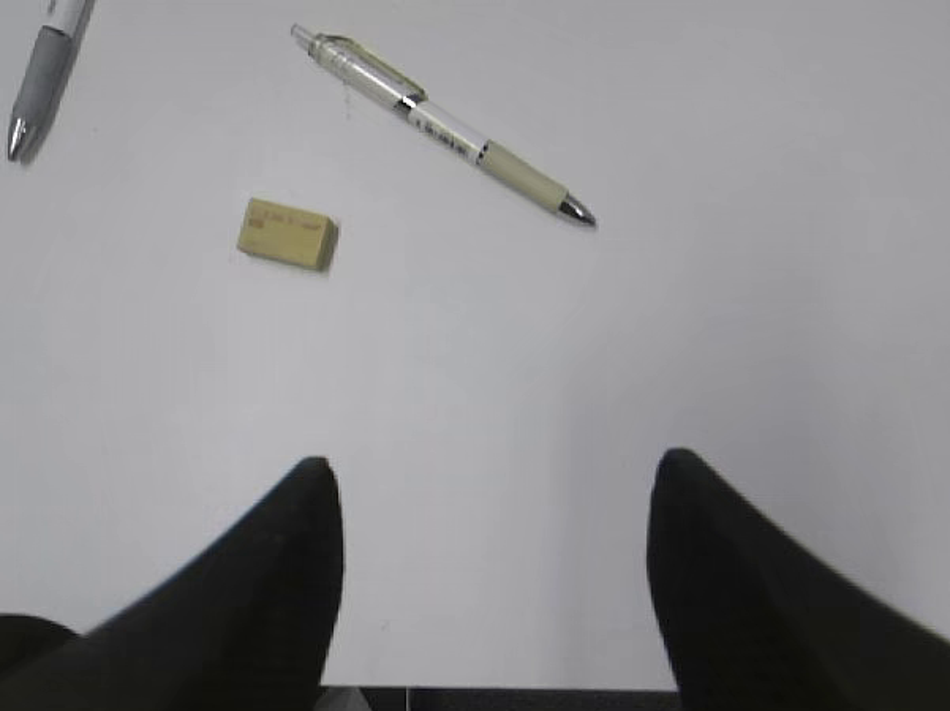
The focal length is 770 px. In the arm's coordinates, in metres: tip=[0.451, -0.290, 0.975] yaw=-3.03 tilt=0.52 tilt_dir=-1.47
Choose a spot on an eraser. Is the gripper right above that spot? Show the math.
Eraser: at (285, 231)
Spot straight below the gripper: (489, 458)
Offset right in the image ≈ -0.079 m
Offset up in the image ≈ 0.090 m
Image right, in the arm's axes = (cos(yaw), sin(yaw)) = (cos(-3.03), sin(-3.03)) = (-0.994, -0.111)
Image up, in the arm's axes = (-sin(yaw), cos(yaw)) = (0.111, -0.994)
Move = offset right · image right + offset up · image up = -0.079 · (-0.994, -0.111) + 0.090 · (0.111, -0.994) = (0.089, -0.081) m
Goal = tip + move = (0.451, -0.290) + (0.089, -0.081) = (0.540, -0.371) m
Distance to move = √(0.089² + (-0.081)²) = 0.120 m
Lined up (within 0.02 m)? 0.120 ≥ 0.02, so no
